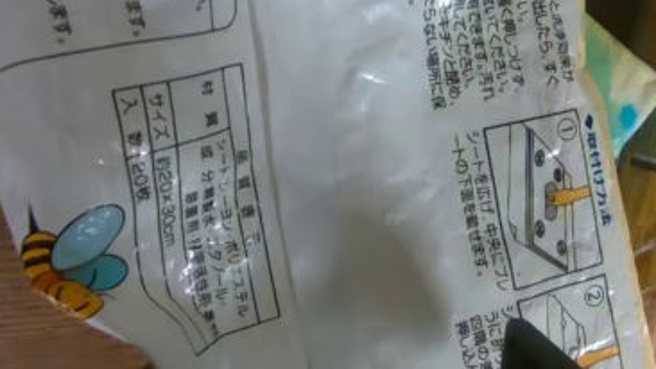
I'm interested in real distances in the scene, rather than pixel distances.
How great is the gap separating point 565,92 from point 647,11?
55mm

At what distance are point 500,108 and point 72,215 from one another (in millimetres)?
81

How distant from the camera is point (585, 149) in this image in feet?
0.402

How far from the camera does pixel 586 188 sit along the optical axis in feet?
0.407

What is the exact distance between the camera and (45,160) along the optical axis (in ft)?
0.289

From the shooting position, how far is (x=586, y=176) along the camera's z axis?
4.87 inches

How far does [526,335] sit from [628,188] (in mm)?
90

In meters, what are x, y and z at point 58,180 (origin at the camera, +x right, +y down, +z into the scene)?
(-0.040, -0.001, 0.089)

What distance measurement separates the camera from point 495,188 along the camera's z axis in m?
0.118

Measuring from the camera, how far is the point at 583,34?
119 mm

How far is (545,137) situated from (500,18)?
0.027 metres

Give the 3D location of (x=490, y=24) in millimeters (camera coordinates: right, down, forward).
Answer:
(32, -32, 112)

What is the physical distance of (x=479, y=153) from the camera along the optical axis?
116mm

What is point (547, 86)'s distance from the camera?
4.64 inches

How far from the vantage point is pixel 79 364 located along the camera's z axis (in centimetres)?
15.9

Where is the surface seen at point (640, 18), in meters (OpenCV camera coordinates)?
(0.087, -0.046, 0.153)
